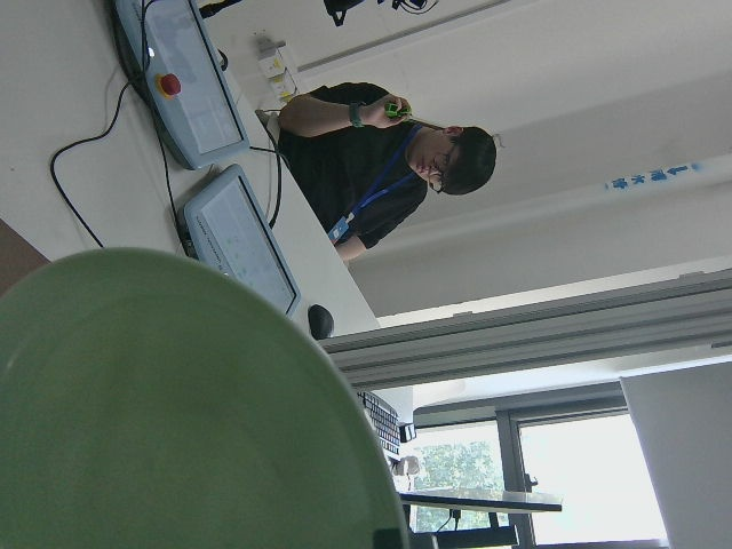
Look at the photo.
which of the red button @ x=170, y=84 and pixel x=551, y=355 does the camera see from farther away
The red button @ x=170, y=84
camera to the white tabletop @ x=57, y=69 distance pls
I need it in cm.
64.5 centimeters
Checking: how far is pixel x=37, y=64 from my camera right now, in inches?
24.3 inches
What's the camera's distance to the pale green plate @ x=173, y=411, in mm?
189 millimeters
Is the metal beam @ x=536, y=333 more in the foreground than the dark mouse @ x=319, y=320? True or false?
True
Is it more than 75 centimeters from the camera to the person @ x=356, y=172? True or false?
True
